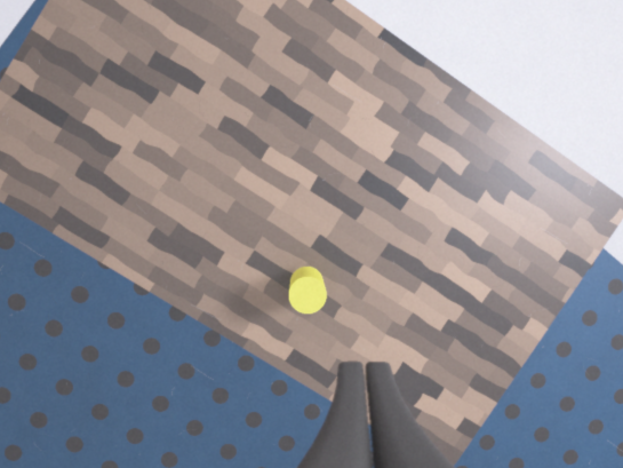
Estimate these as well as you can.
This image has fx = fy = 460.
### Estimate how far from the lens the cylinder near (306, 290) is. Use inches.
Around 15.9 inches.

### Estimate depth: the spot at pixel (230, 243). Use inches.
Looks like 18.2 inches.

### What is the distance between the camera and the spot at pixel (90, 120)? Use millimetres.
Approximately 450 millimetres.

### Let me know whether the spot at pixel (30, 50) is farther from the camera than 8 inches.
yes

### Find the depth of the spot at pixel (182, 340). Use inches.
Approximately 18.5 inches.

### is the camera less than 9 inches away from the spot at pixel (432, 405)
no

